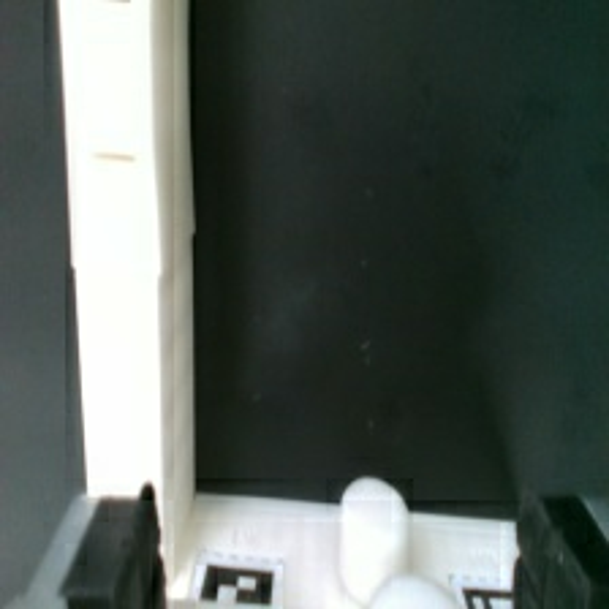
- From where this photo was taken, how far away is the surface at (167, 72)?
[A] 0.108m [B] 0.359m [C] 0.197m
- A
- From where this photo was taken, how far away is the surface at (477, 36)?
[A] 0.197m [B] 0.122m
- B
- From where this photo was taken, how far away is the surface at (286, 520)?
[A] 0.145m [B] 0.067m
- A
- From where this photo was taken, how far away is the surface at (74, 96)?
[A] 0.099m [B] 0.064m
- A
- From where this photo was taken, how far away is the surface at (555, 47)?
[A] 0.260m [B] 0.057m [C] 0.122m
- C
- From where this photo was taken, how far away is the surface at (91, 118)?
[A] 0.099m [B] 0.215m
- A
